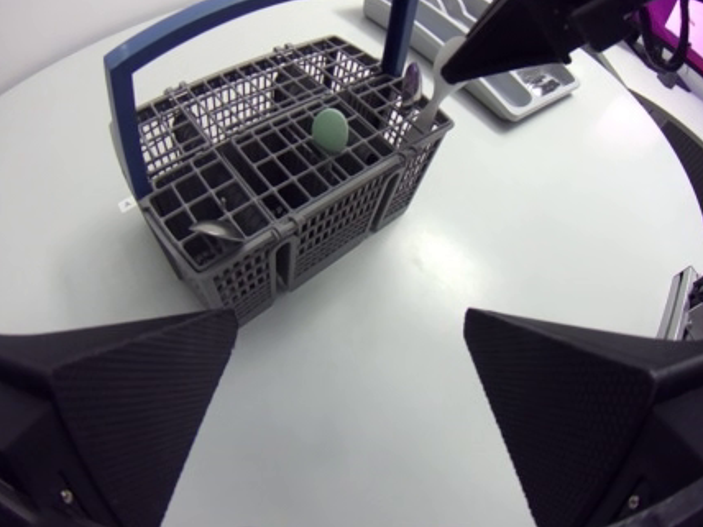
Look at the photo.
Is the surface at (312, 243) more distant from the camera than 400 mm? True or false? false
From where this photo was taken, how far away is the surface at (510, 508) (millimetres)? 248
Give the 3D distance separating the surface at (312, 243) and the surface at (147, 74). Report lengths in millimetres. 375
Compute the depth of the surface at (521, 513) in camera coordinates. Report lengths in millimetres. 246
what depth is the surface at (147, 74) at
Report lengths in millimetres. 400
